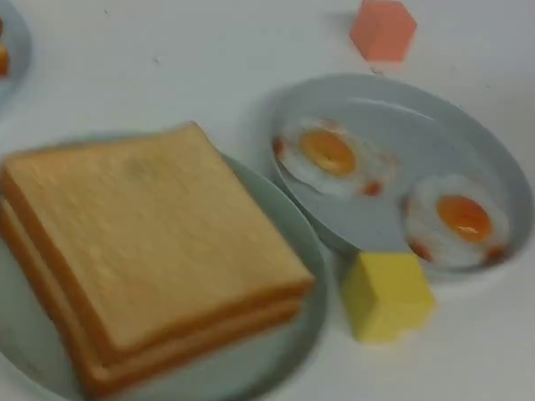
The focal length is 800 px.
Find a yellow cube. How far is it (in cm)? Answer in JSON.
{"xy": [387, 294], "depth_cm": 41.7}
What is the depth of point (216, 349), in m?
0.38
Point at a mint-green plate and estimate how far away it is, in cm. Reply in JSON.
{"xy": [12, 329], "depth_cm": 36.8}
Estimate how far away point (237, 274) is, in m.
0.39
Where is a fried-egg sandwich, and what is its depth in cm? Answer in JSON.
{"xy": [147, 249], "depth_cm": 37.5}
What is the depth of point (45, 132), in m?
0.47
